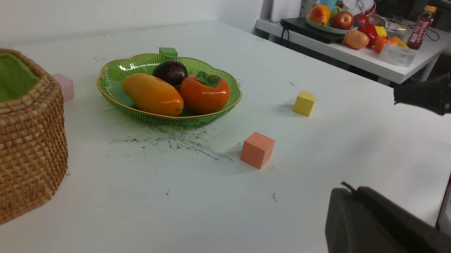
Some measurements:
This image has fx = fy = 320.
How wide must the gripper open to fit around the yellow cube located at (304, 103)? Answer in mm.

About 37 mm across.

What's the depth of the yellow cube located at (304, 103) in this frame? Answer in mm.

664 mm from the camera.

